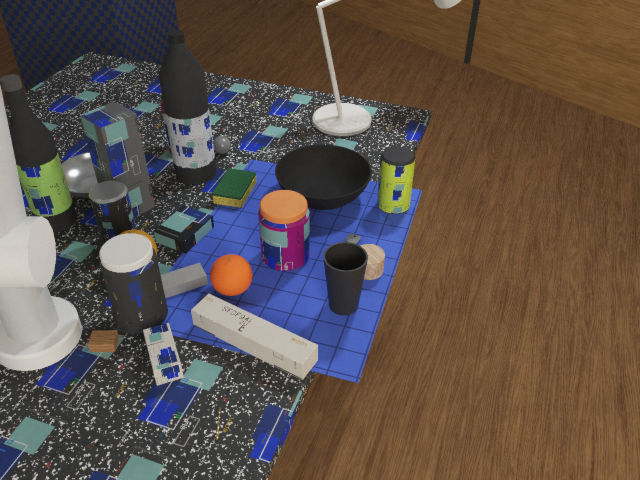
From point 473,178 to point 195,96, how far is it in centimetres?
165.5

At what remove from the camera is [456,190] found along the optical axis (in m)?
2.565

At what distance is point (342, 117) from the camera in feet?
5.025

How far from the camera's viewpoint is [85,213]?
1.268 m

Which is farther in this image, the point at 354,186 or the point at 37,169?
the point at 354,186

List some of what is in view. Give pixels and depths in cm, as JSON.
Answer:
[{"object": "bottle", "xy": [37, 160], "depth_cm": 112.1}, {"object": "jar", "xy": [284, 230], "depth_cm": 107.4}]

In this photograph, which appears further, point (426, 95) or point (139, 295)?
point (426, 95)

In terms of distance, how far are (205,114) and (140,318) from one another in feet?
1.520

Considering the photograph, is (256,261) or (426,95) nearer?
(256,261)

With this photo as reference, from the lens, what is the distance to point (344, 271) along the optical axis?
980 millimetres

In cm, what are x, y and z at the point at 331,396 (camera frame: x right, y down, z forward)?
(3.2, 44.2, 179.8)

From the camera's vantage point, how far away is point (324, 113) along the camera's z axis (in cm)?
154.6

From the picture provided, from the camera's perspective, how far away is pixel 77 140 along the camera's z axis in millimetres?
1480

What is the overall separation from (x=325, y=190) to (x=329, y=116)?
0.943ft

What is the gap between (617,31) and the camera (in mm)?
2827

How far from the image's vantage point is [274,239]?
3.576 feet

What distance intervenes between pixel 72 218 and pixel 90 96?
53.9 centimetres

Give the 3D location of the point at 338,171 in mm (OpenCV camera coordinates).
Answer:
(39, -145, 1350)
